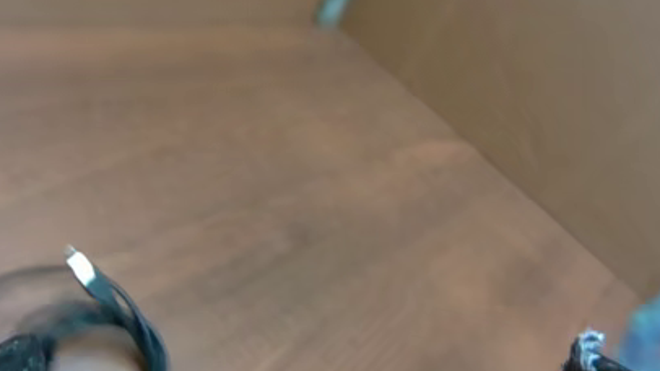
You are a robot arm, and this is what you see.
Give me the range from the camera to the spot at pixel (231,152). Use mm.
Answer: 685 mm, roughly.
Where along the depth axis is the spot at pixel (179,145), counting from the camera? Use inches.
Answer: It's roughly 25 in from the lens.
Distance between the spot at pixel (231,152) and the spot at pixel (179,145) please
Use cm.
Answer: That's roughly 7 cm.
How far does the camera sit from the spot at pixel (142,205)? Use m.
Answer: That's 0.55 m.
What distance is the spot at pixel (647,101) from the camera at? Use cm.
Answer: Approximately 85 cm.
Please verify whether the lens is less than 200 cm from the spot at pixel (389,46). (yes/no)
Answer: Yes
